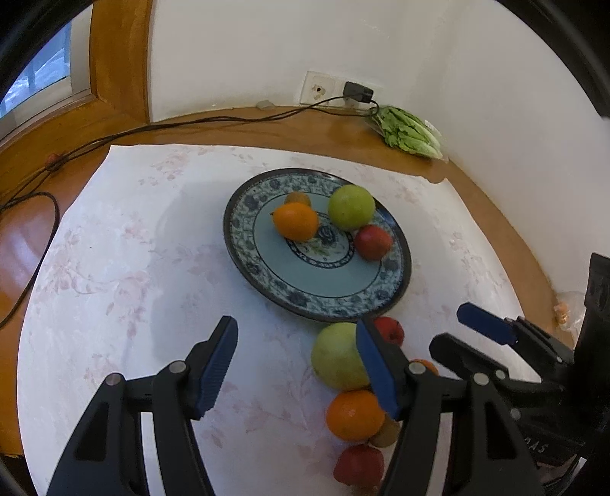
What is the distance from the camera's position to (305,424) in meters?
0.123

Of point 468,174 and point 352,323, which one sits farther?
point 468,174

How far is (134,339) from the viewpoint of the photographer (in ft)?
0.412

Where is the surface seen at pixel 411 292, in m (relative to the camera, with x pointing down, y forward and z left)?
(0.032, 0.207, -0.113)

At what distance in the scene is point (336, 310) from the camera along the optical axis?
0.167 m

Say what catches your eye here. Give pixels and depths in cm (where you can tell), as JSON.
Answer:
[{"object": "black cable", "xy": [153, 126]}, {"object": "orange", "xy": [355, 415], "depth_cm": 10.7}, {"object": "red apple", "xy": [372, 241], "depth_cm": 19.3}, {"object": "small brown fruit", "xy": [297, 197], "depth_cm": 20.5}, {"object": "blue patterned plate", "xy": [317, 294], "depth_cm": 17.6}, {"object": "green apple", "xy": [351, 207], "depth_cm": 19.9}]

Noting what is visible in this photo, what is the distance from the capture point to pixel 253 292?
0.171 metres

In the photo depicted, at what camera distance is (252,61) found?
320 millimetres

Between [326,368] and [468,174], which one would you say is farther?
[468,174]

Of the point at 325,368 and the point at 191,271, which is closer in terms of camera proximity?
the point at 325,368

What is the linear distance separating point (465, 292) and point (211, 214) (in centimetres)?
29.4

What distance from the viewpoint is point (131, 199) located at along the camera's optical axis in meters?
0.192

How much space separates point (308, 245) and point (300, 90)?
1.399 ft

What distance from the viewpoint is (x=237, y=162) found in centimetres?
26.8

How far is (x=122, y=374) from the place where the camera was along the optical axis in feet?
0.359

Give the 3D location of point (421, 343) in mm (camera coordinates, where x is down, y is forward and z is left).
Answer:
(74, 177, -111)

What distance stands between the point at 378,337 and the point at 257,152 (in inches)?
11.12

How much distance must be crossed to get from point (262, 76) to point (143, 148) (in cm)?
27.7
